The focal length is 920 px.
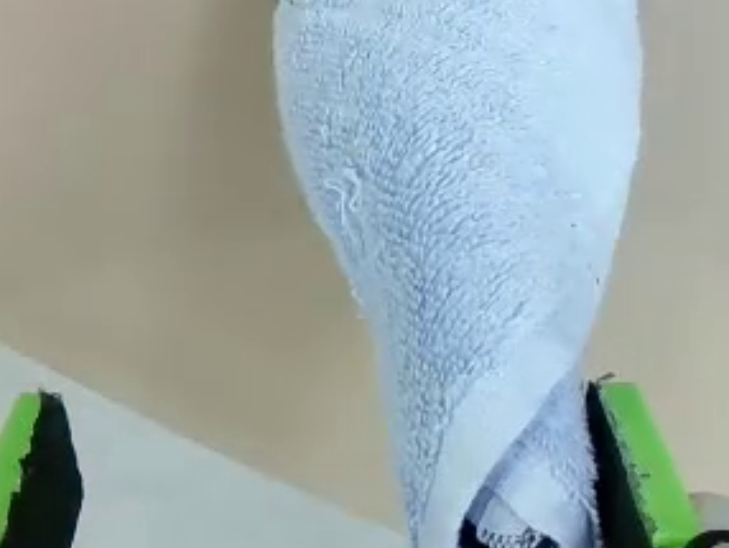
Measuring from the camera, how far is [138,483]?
138.6 cm

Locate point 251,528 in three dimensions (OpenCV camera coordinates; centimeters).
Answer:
(-17.5, 40.9, 143.3)

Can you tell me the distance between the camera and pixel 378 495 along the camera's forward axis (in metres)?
0.348

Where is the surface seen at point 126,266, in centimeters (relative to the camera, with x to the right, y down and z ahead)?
(-8.0, -0.2, 30.4)

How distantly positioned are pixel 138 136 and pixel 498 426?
19.3 cm

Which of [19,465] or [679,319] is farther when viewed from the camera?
[679,319]

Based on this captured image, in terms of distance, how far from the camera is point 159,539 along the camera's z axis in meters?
1.433

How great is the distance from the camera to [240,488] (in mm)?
1399

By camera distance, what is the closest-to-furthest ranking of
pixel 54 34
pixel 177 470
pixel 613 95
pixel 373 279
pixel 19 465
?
pixel 19 465
pixel 373 279
pixel 613 95
pixel 54 34
pixel 177 470

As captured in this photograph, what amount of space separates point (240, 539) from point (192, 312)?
3.968ft

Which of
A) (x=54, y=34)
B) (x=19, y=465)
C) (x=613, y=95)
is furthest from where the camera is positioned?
(x=54, y=34)

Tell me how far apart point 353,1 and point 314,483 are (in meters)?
0.225

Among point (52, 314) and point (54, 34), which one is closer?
point (54, 34)

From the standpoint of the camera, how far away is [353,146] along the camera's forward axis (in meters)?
0.151

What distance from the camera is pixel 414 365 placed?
0.137m

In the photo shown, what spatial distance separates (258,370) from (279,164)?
0.076m

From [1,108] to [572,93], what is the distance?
0.642ft

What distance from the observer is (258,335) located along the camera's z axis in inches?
12.50

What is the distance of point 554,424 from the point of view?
13.3cm

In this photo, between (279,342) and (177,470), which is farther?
(177,470)

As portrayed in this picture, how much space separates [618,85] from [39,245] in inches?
8.05

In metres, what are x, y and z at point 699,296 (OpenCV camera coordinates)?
(0.123, 0.010, 0.326)

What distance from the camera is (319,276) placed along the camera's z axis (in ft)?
1.019
